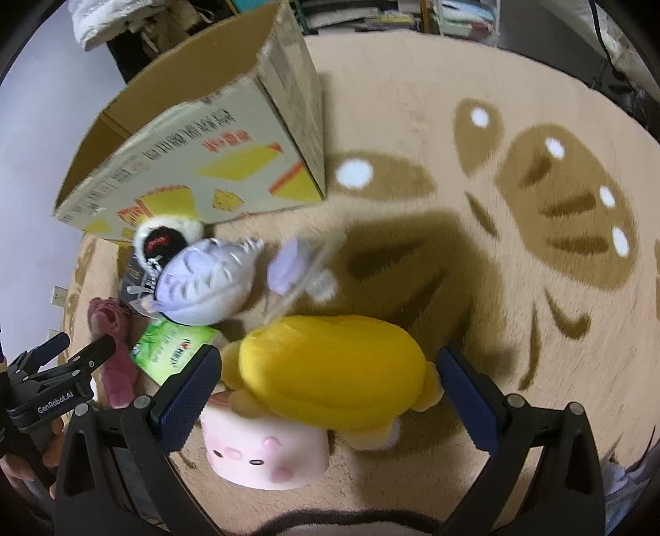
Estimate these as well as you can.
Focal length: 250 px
* **the yellow toy at (330, 363) distance from viewpoint (cm):** 9.7
* **the spot at (331, 174) observed depth (cm):** 18.1
* **depth to the cardboard box at (206, 165) (cm):** 12.1
* **dist the yellow toy at (330, 363) to the cardboard box at (206, 165) (cm):** 12.1
* **sensor-to-spot at (279, 92) distance (cm):** 9.4
* **camera proximity the spot at (537, 219) vs the spot at (414, 86):** spot at (537, 219)
* **the spot at (437, 446) observed depth (cm):** 12.0
